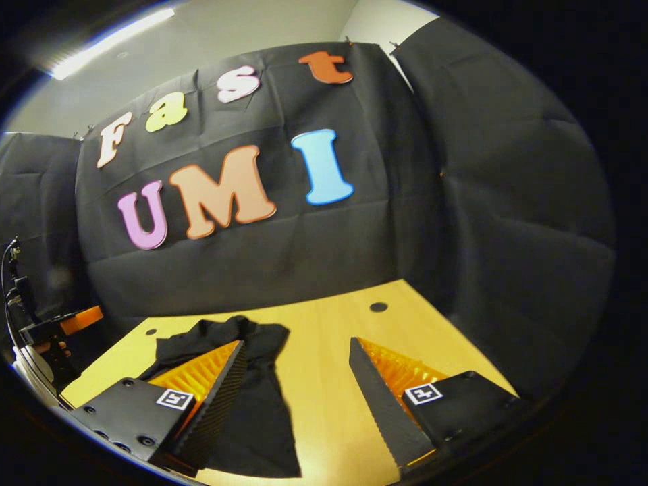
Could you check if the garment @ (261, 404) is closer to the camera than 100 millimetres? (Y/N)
N
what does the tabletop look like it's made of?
It looks like light wood or a wood-effect laminate.
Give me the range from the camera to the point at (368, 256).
Depth: 802 millimetres.
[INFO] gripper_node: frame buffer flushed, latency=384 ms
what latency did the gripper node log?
384 ms
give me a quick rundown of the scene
A fisheye view looks past two gripper jaws over a light wooden table with a dark piece of clothing lying on it. Black cloth hangs behind the table with colorful letters spelling "Fast UMI". Some other hardware with an orange part is visible at the left edge.
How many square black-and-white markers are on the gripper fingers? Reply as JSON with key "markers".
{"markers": 2}
